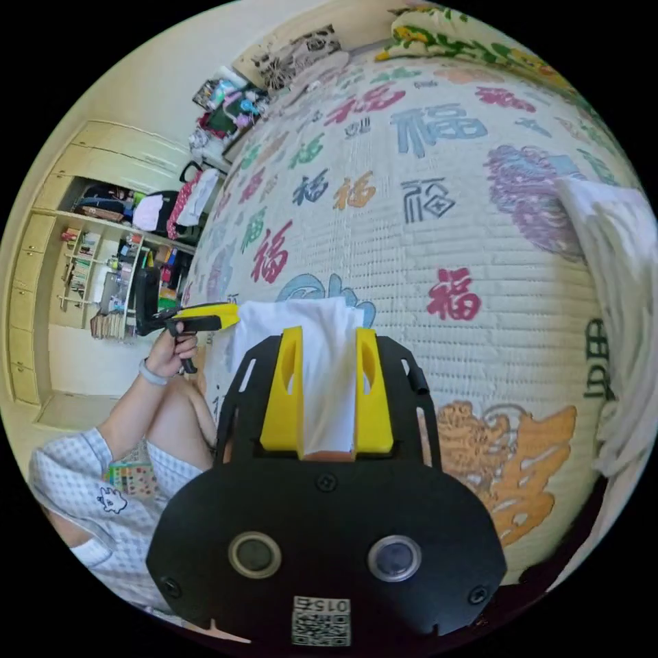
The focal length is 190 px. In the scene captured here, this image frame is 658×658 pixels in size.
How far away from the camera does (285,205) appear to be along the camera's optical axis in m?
0.343

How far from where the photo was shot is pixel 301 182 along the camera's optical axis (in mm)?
325

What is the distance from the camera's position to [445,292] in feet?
0.534

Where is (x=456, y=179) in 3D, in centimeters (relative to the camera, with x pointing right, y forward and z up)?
(15.0, 15.6, 18.5)

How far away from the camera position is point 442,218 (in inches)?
6.58

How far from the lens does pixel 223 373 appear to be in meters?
0.412

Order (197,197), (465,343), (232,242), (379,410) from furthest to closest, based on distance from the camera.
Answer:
1. (197,197)
2. (232,242)
3. (465,343)
4. (379,410)

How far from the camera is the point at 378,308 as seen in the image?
0.669 ft

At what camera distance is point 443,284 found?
0.164 meters

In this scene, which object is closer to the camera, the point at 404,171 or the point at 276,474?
the point at 276,474

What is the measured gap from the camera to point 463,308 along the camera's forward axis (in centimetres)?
15.1

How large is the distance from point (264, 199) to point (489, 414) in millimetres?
596

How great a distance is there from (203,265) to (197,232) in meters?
2.163

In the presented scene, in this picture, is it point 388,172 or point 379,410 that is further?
point 388,172

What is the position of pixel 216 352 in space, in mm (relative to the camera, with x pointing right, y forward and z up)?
(-297, 449, -49)

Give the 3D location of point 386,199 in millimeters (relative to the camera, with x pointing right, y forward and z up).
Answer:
(72, 209, 174)

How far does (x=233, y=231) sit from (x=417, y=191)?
54.0 centimetres

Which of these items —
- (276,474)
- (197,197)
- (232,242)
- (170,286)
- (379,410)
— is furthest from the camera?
(170,286)

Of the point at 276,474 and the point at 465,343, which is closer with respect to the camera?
the point at 276,474

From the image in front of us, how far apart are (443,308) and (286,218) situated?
1.067 feet

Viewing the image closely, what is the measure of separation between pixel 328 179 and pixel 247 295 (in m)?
0.273

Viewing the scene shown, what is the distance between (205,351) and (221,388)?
0.540 feet

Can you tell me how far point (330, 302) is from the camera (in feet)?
0.780
